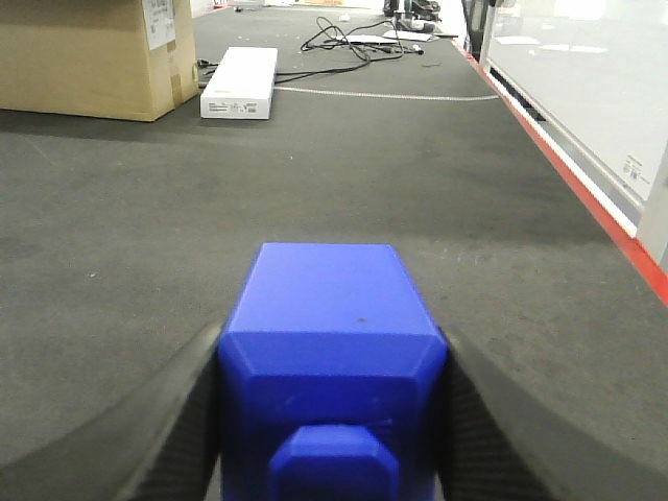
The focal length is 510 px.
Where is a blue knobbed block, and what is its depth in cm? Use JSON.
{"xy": [332, 341], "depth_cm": 10.1}
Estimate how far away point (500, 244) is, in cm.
65.0
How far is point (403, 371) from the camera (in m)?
0.097
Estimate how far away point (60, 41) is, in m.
0.964
